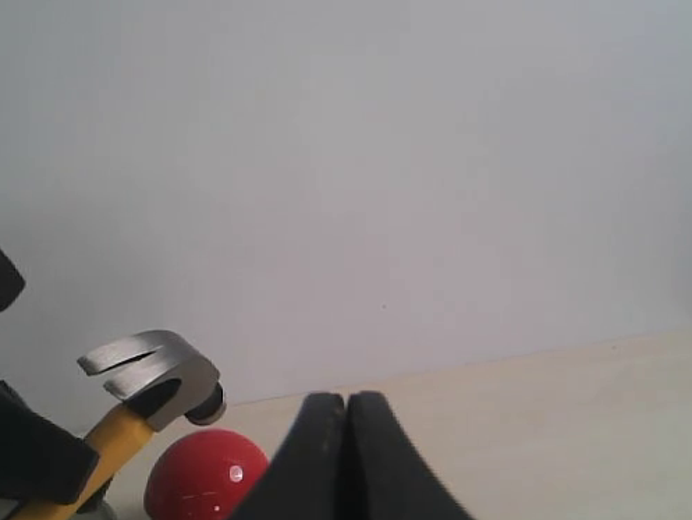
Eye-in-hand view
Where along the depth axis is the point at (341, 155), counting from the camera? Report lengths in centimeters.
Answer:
62.2 centimeters
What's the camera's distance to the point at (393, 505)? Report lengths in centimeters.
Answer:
8.1 centimeters
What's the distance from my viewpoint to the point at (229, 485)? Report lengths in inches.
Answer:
18.7 inches
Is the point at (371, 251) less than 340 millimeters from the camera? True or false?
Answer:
false
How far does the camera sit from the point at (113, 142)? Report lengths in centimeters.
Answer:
59.9 centimeters
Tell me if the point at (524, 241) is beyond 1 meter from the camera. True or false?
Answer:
false
